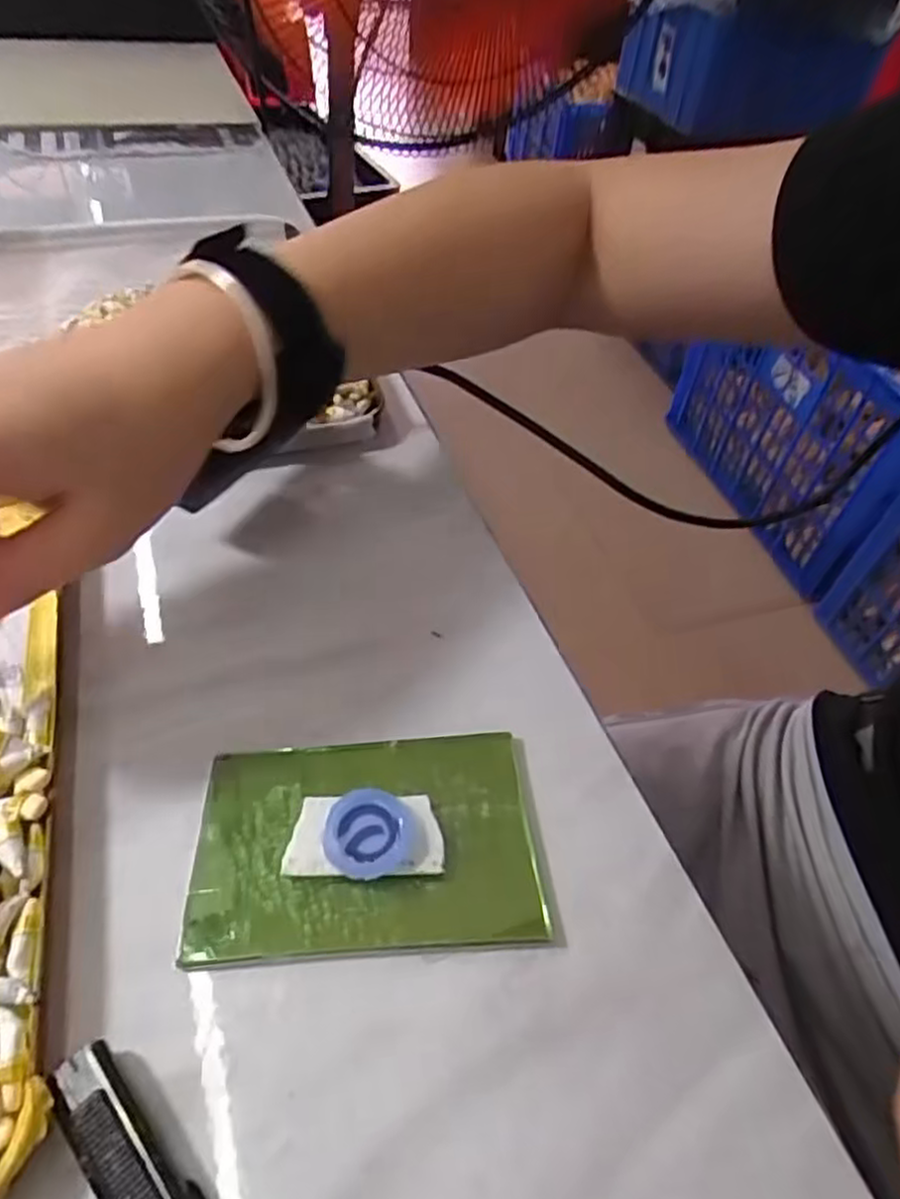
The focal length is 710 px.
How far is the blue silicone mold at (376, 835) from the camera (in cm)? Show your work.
Endpoints: (322, 835), (420, 835)
True size ≈ 3.0 cm
Size in pixels = 420 - 322 = 98 px
Depth = focal length · true size / size in pixels = 710 · 3.0 / 98 = 21.7 cm
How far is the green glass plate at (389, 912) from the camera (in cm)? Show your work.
Endpoints: (185, 898), (546, 870)
True size ≈ 11.3 cm
Size in pixels = √((546 - 185)² + (898 - 870)²) = 362 px
Depth = focal length · true size / size in pixels = 710 · 11.3 / 362 = 22.2 cm
